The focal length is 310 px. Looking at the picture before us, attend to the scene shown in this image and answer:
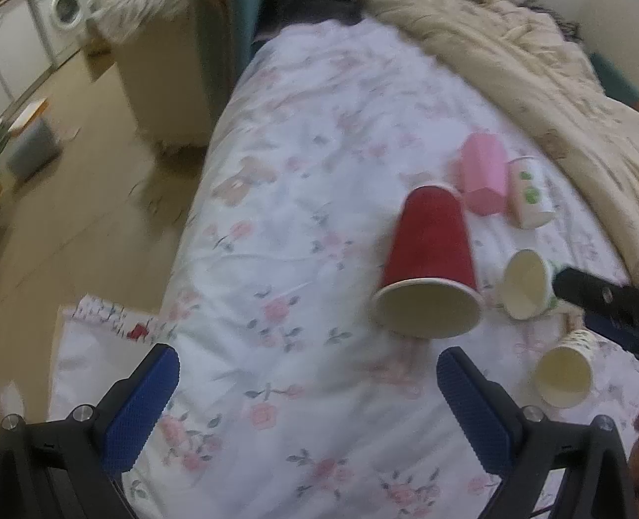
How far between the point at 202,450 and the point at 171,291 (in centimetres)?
14.5

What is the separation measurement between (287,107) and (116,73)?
5.285 feet

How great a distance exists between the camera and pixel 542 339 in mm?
266

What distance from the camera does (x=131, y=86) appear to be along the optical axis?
624 mm

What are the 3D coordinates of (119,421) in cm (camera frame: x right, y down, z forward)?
(-5.4, 4.4, 6.1)

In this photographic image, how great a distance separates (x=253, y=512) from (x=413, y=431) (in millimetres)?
139

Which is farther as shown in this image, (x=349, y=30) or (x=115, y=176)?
(x=115, y=176)

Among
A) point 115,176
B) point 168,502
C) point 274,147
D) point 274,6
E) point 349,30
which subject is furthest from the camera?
point 115,176

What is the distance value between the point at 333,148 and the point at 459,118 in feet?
0.855

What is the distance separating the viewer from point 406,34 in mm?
597

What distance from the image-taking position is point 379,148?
0.348 meters

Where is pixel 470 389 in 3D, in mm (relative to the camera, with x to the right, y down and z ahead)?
(49, 42, 84)

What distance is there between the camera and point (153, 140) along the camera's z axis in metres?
0.850

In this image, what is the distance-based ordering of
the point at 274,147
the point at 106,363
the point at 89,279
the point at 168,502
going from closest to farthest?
1. the point at 168,502
2. the point at 274,147
3. the point at 106,363
4. the point at 89,279

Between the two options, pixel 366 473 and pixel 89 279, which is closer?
pixel 366 473

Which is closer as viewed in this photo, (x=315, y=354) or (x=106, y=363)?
(x=315, y=354)

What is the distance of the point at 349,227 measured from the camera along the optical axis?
29.3cm

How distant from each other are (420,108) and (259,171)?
29.0cm

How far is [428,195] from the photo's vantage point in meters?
0.257

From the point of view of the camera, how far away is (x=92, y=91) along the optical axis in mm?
1106

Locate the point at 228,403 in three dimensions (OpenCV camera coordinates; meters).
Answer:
(-0.064, 0.102, 0.192)

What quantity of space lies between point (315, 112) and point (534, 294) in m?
0.332

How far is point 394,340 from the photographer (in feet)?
0.816
